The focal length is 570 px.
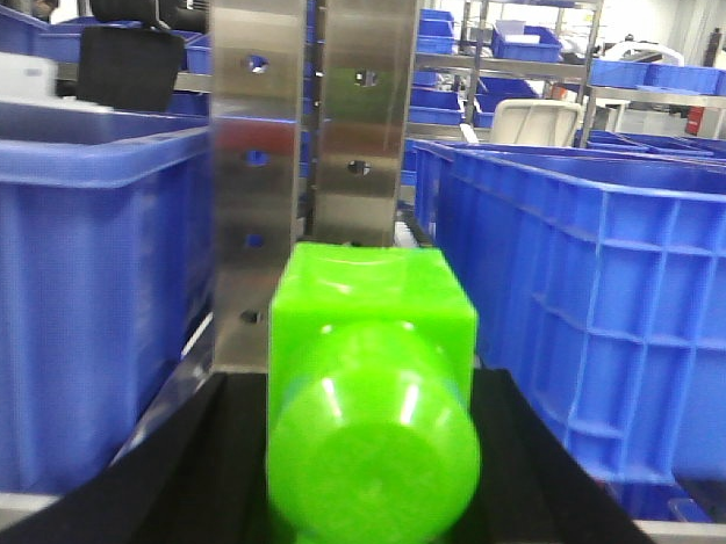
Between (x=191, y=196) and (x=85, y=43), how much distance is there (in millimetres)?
2216

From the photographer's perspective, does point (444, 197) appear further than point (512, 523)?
Yes

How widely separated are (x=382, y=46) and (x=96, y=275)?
0.569ft

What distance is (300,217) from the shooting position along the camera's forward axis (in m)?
0.320

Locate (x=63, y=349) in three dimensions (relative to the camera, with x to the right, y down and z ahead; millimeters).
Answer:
(-131, 34, 254)

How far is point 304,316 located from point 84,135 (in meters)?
0.643

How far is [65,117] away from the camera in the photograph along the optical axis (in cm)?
62.7

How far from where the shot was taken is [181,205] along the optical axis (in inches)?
14.03

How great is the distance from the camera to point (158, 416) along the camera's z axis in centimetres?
32.7

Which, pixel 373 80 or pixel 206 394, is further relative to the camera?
pixel 373 80

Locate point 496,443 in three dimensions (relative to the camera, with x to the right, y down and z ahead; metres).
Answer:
(0.020, 0.025, 0.087)

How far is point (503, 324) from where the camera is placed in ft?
1.412

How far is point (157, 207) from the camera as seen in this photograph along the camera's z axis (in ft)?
0.995

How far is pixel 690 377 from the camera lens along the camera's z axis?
0.304 m

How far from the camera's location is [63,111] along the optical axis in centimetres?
62.3

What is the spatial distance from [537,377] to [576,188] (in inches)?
4.74

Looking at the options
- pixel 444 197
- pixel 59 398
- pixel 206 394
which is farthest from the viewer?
pixel 444 197

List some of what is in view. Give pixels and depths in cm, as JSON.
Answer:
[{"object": "blue bin", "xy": [596, 295], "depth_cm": 29.9}, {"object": "green block", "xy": [369, 342], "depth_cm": 8.7}]
